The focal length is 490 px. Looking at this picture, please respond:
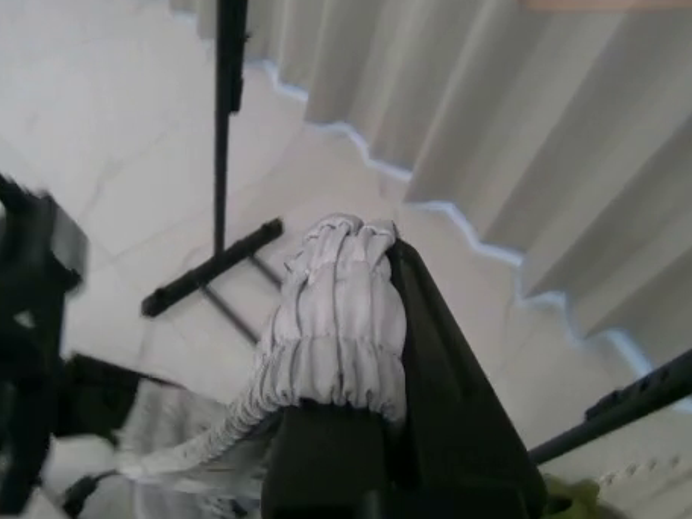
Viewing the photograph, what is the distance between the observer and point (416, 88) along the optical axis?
1284mm

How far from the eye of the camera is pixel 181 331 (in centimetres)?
103.8

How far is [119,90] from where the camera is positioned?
4.736 ft

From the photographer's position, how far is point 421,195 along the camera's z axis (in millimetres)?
1396

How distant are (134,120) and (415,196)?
2.739ft

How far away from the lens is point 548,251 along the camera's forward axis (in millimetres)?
1220

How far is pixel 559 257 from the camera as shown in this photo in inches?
46.36

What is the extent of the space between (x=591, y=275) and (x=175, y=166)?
1.100 m

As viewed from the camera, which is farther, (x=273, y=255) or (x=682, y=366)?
(x=273, y=255)

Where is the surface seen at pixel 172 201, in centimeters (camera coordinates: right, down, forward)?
(-44.7, -15.1, 124.2)

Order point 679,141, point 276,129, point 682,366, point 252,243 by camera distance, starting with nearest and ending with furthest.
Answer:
point 682,366, point 679,141, point 252,243, point 276,129

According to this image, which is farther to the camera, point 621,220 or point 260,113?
point 260,113

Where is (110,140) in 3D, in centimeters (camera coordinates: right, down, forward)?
(-65.0, -32.9, 131.8)

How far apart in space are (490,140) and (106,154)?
3.288ft

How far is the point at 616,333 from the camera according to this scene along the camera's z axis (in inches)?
48.85

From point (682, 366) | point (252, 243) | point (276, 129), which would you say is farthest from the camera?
point (276, 129)

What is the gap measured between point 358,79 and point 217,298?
2.484 ft

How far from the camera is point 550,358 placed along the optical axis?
1208mm

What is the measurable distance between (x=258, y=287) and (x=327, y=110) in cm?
64.8

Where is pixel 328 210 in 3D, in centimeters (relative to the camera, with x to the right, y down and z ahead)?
(-4.8, -13.5, 133.4)

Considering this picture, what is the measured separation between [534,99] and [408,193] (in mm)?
423

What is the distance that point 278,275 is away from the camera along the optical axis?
45.88 inches
